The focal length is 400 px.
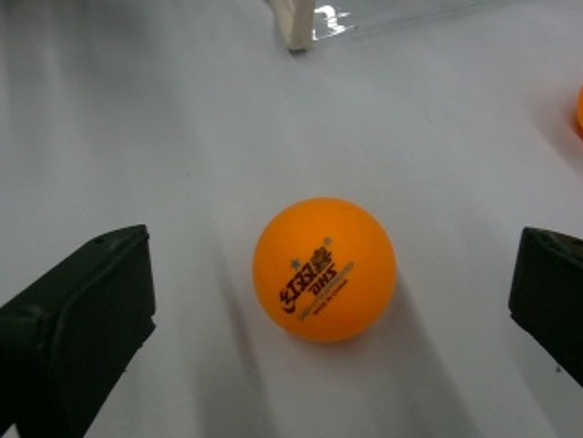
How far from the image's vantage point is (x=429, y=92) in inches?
6.79

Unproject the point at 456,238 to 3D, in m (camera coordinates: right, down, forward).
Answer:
(0.058, 0.007, 0.138)

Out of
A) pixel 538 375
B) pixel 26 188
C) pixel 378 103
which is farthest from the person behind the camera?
pixel 378 103

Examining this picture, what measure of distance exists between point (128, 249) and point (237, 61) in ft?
0.43

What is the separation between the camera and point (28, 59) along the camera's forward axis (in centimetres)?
18.3

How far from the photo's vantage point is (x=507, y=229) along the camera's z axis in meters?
0.14

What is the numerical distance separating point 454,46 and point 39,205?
0.19 meters

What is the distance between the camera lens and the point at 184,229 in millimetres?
140

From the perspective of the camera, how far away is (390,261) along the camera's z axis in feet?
0.34

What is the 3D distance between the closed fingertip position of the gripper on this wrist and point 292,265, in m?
0.02

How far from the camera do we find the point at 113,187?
0.488ft

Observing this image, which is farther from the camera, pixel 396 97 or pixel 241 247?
pixel 396 97

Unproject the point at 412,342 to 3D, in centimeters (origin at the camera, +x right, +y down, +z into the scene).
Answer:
(3.7, 3.8, 12.1)

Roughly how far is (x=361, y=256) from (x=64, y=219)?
0.11 m

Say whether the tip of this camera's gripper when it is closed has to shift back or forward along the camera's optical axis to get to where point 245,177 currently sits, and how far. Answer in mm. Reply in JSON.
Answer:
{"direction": "forward", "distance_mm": 38}

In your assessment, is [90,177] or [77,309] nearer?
[77,309]

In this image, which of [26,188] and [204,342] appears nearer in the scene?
[204,342]

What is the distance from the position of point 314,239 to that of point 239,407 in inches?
2.17

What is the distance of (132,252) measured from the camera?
7.7 cm

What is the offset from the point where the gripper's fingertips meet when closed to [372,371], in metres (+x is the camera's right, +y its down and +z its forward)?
(0.013, 0.037, 0.005)

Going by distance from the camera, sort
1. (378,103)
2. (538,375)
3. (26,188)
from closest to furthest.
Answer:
(538,375), (26,188), (378,103)

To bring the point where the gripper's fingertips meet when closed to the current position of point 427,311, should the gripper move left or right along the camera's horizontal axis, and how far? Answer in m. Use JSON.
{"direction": "right", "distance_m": 0.033}

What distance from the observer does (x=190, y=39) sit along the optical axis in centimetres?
19.0

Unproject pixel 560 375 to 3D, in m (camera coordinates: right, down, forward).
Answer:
(0.080, 0.047, 0.116)

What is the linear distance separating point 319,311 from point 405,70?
0.13 metres

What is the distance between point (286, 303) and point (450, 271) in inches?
2.55

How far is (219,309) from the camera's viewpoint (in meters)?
0.13
